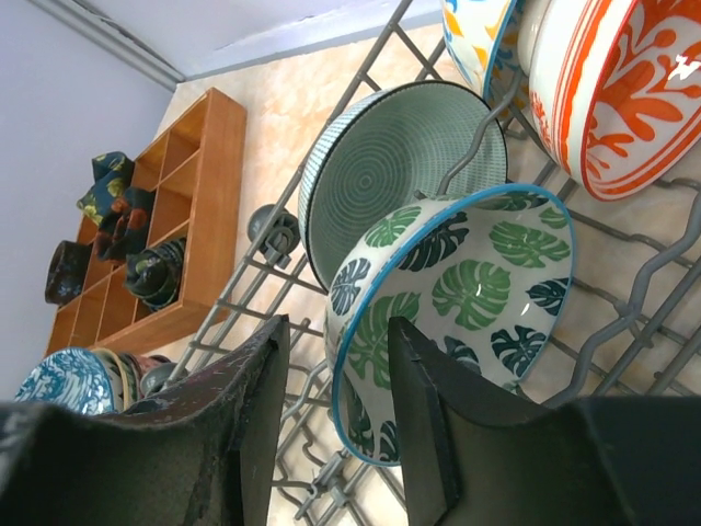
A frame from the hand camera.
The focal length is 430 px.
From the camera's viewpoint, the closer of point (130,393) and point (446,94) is point (446,94).
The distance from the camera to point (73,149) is 67.8 centimetres.
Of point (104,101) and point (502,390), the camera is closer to point (502,390).
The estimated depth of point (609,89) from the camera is 19.3 centimetres.
